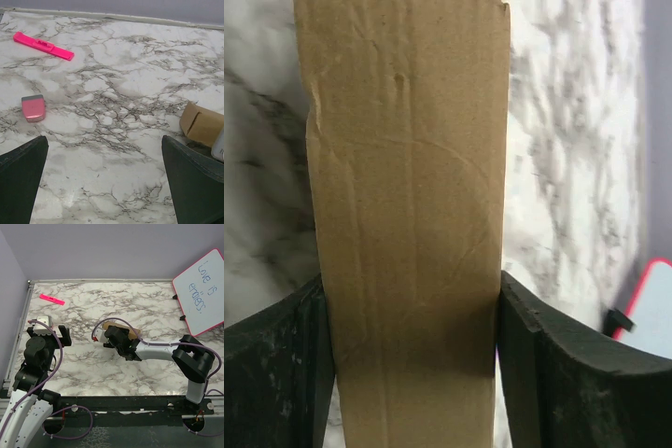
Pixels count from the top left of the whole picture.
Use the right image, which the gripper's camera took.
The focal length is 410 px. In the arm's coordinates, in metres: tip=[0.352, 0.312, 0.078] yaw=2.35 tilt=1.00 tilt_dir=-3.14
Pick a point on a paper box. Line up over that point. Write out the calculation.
Paper box: pixel (407, 234)
Going straight down, the gripper lands at: (324, 246)
Offset right in the image ≈ -0.023 m (as if seen from straight overhead; perspective puts the point's pixel right of the landing spot)
Offset up in the image ≈ 0.025 m
Image right, in the arm's axes = (cos(yaw), sin(yaw)) = (cos(2.35), sin(2.35)) = (-0.703, 0.711)
Image up, in the arm's axes = (-sin(yaw), cos(yaw)) = (-0.711, -0.703)
Move = offset right · image right + offset up · image up = -0.023 · (-0.703, 0.711) + 0.025 · (-0.711, -0.703) = (-0.002, -0.034) m
Target = tip + move = (0.352, 0.312) + (-0.002, -0.034) = (0.350, 0.278) m
Distance to move = √((-0.002)² + (-0.034)²) = 0.034 m
Lined up already (within 0.02 m)? 0.034 ≥ 0.02, so no
